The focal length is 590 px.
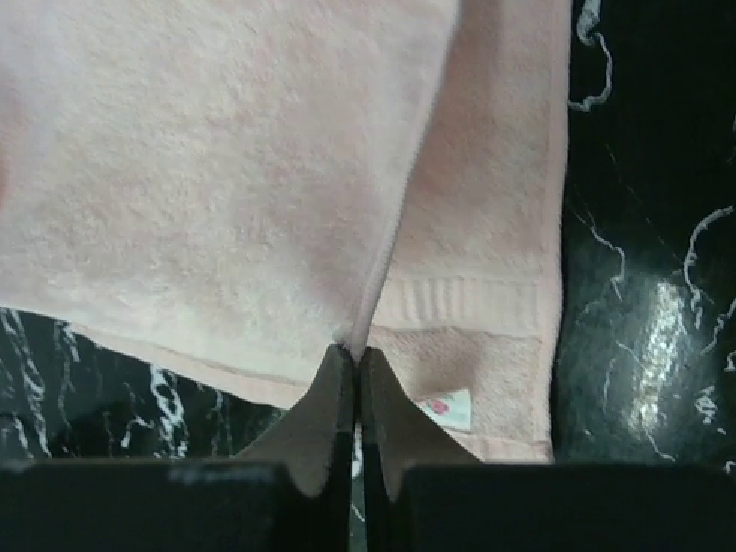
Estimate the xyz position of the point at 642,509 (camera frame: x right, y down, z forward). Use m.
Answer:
(0.015, 0.013, 0.033)

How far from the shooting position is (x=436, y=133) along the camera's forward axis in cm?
20.8

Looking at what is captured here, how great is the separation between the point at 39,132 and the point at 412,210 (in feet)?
0.691

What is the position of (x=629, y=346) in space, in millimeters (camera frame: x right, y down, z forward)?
(91, 25, 203)

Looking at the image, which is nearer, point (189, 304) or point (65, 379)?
point (189, 304)

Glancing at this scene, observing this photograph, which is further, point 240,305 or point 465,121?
point 240,305

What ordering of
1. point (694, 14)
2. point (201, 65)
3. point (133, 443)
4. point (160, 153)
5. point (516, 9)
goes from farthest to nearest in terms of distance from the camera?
1. point (133, 443)
2. point (160, 153)
3. point (201, 65)
4. point (516, 9)
5. point (694, 14)

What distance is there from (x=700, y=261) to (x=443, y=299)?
88 mm

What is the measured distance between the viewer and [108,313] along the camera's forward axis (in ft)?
1.014

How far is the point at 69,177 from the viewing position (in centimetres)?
29.9

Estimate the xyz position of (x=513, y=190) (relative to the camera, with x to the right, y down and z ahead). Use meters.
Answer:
(0.051, -0.030, 0.205)

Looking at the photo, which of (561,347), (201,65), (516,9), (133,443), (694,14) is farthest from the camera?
(133,443)

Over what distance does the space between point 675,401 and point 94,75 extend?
11.07 inches

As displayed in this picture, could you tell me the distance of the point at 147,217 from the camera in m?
0.277

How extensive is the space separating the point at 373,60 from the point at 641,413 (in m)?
0.159

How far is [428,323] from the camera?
0.233 m

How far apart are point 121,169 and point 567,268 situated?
0.208m

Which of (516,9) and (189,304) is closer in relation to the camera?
(516,9)

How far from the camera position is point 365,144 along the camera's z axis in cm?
22.1

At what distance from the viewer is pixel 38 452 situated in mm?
482

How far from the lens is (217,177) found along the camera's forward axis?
25.2 centimetres

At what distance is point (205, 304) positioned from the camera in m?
0.273

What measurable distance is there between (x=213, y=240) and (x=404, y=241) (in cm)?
9.0
